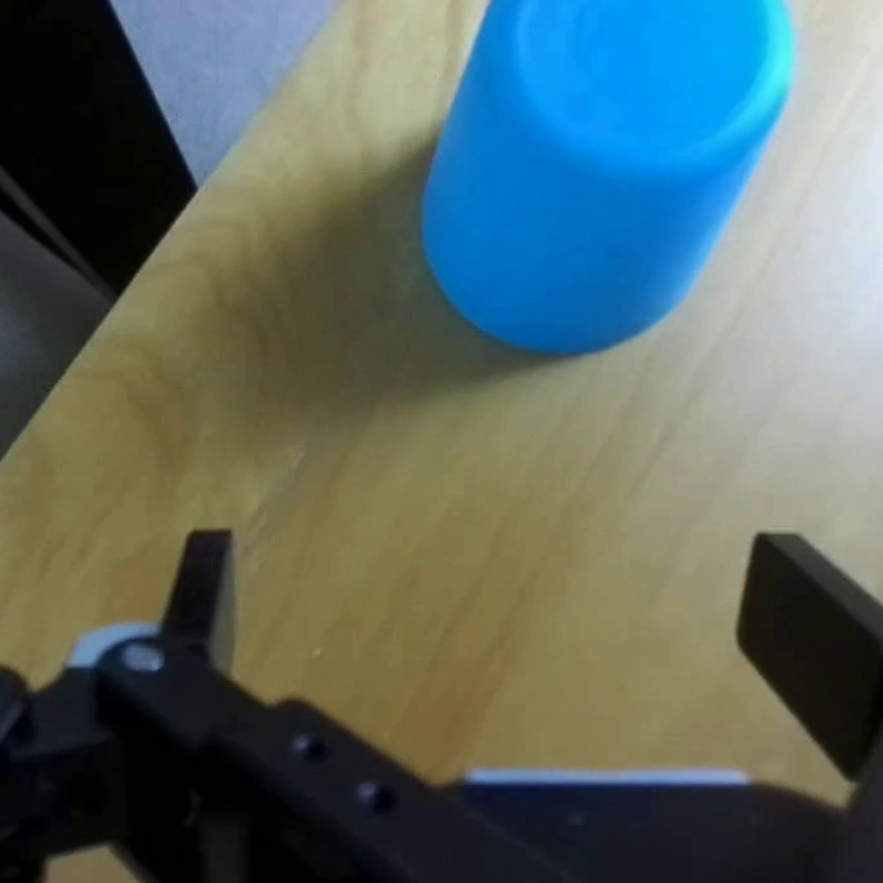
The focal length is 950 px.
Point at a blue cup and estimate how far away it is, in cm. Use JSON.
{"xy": [623, 92], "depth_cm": 16.9}
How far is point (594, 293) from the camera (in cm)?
21.0
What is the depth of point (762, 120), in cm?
17.0
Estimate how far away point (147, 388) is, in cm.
25.7
